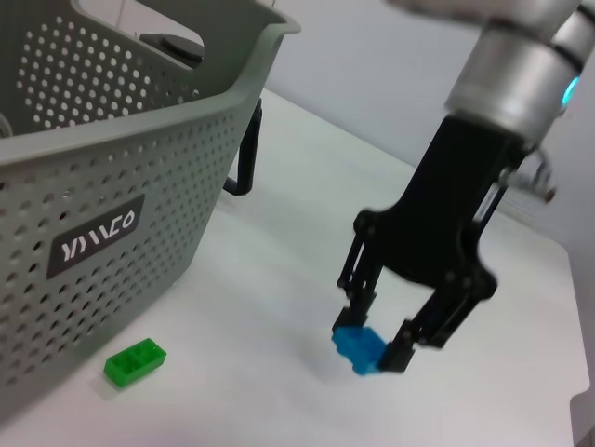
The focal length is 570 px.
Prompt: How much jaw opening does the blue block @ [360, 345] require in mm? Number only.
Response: 32

